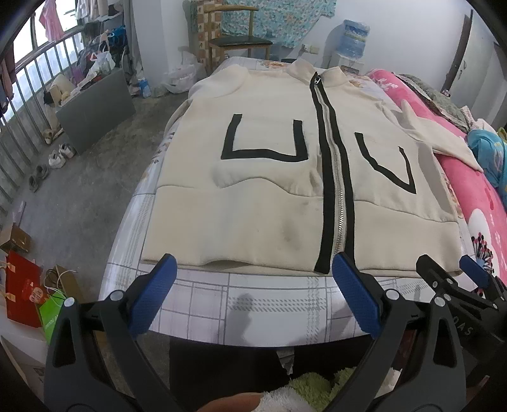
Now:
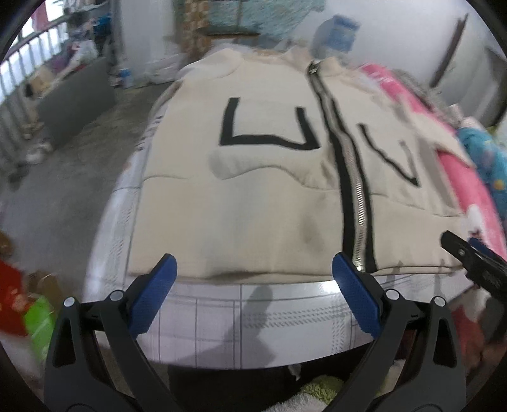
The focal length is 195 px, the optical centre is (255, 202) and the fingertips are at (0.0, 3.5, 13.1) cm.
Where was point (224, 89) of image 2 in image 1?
[229, 106]
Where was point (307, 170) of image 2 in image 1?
[292, 179]
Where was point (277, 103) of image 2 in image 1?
[276, 118]
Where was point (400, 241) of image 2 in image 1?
[384, 245]
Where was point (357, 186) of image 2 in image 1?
[340, 193]
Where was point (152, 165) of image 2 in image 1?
[164, 176]
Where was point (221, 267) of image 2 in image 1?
[214, 258]
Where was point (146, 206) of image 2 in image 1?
[159, 209]
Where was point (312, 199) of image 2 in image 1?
[295, 205]
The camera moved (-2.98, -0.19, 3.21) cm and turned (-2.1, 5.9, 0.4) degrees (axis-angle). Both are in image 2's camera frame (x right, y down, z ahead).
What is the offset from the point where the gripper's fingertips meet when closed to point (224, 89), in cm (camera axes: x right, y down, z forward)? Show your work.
Match in image 1: (229, 106)
Lens distortion: significant, but it mostly cancels in the depth
With the camera's turn undone = (229, 106) rotated by (2.1, -5.9, -0.4) degrees = (207, 95)
Shift in x = 207 − 224 = -17 px
Pixels from centre = 207 − 255 = -48 px
Depth = (focal length × move right − pixels from centre × move ahead) / shift = (195 × (-2.98) − (-48) × 3.21) / (-17) = (-581.1 − (-154.08)) / (-17) = -427.02 / (-17) = 25.1 cm
Right of the camera ≈ -4.6 cm
Down from the camera ≈ -16.6 cm
From the fingertips = (right, down, depth) − fingertips = (-4.6, -16.6, 25.1) − (0.0, 3.5, 13.1) = (-4.6, -20.1, 12.0) cm
Between the fingers? no
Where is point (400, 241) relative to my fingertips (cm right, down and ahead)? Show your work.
Match in image 1: (384, 245)
Lens distortion: too large to triangulate
Estimated depth ≈ 16.3 cm
Right of the camera ≈ 15.6 cm
Down from the camera ≈ 4.2 cm
From the fingertips = (right, down, depth) − fingertips = (15.6, 4.2, 16.3) − (0.0, 3.5, 13.1) = (15.6, 0.7, 3.2) cm
Between the fingers? no
